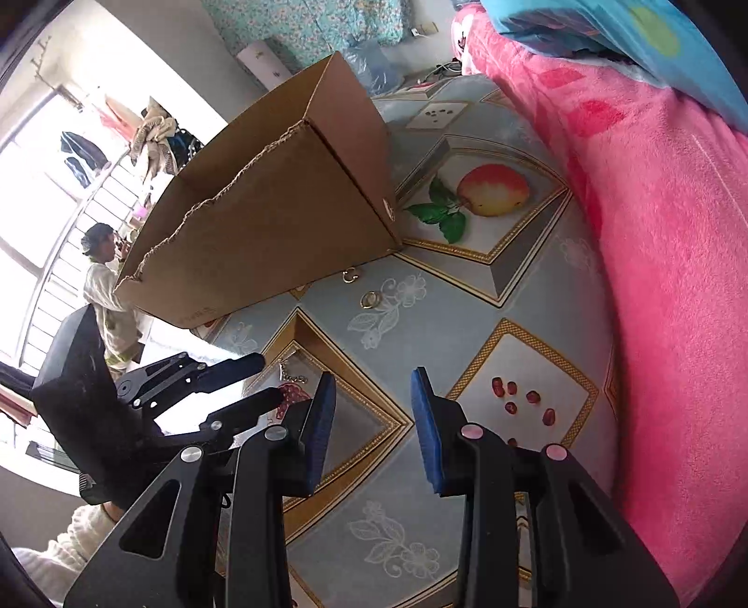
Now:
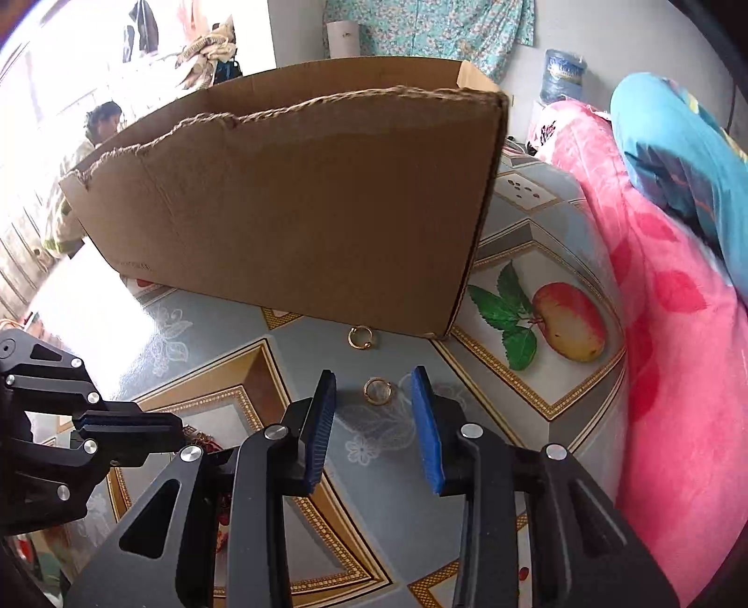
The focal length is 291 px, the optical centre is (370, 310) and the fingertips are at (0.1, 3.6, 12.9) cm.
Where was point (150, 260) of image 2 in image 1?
[208, 302]
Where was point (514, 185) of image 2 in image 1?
[430, 114]
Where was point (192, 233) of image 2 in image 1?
[224, 269]
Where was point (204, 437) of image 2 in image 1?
[283, 382]
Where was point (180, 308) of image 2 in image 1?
[240, 322]
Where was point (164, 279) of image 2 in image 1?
[222, 311]
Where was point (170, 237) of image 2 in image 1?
[212, 280]
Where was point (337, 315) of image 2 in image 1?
[331, 270]
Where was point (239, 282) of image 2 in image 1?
[267, 286]
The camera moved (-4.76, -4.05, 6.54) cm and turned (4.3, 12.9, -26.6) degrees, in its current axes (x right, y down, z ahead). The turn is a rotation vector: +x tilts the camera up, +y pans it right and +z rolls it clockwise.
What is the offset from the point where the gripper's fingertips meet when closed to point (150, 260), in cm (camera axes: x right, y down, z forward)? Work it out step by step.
In image 1: (208, 302)
Lens distortion: too large to triangulate
Depth by eye ≈ 15.2 cm
Right of the camera ≈ -14.8 cm
Down from the camera ≈ -3.4 cm
Offset = (right, down, depth) − fingertips = (-14.8, -3.4, 15.2) − (0.1, 3.6, 12.9) = (-14.9, -7.0, 2.3) cm
Between the fingers? no
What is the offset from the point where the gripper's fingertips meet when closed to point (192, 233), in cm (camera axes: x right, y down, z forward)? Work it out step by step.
In image 1: (224, 269)
Lens distortion: too large to triangulate
Depth by eye ≈ 12.0 cm
Right of the camera ≈ -8.8 cm
Down from the camera ≈ -3.8 cm
Offset = (right, down, depth) − fingertips = (-8.8, -3.8, 12.0) − (0.1, 3.6, 12.9) = (-8.9, -7.4, -0.9) cm
Between the fingers? no
